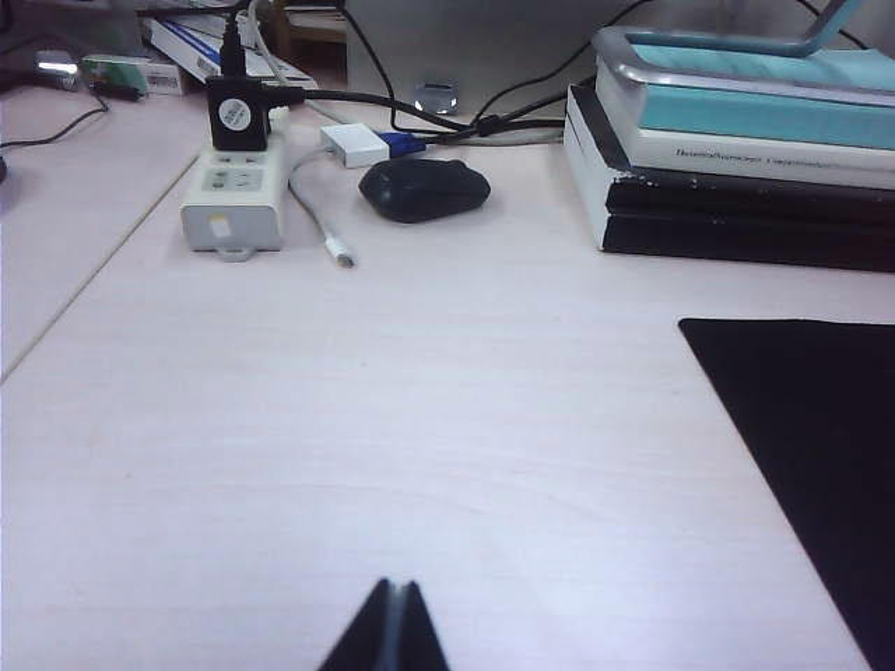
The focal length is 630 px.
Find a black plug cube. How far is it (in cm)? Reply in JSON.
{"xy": [239, 118], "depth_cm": 42.8}
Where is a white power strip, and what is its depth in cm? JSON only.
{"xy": [235, 196], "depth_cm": 38.4}
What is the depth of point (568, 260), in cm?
42.5
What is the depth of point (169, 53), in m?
0.609
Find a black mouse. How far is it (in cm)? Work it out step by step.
Position in the image: (423, 189)
Edges: (360, 190), (490, 190)
Span in the image = 490 - 360 = 130 px
Actual span ≈ 9.6 cm
Depth = focal length * actual span / span in the image = 630 * 9.6 / 130 = 46.5 cm
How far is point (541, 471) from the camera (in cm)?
27.5
